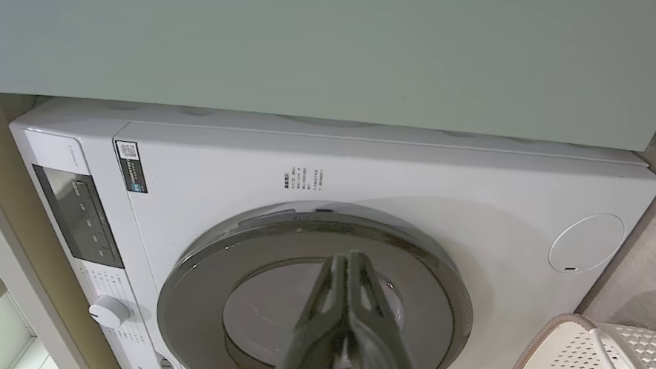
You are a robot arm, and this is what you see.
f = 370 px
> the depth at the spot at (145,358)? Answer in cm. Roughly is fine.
64cm.
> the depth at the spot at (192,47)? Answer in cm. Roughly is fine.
37cm.
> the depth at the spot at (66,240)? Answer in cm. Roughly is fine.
52cm.
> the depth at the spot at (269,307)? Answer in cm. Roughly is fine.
58cm.
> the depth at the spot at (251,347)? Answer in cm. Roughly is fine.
64cm.
